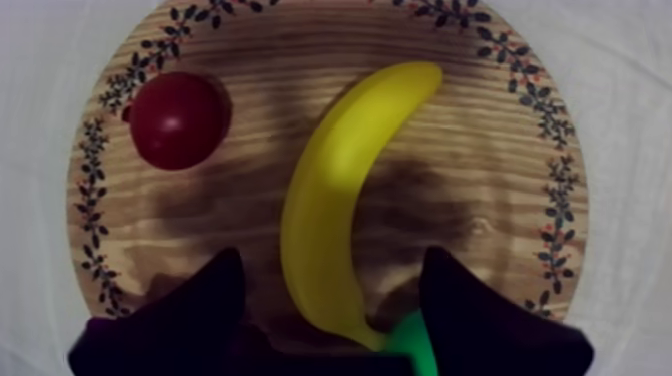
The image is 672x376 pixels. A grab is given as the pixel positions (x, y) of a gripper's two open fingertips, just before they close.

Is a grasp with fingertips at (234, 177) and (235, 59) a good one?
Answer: No

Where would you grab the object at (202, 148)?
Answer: [[183, 188], [198, 57]]

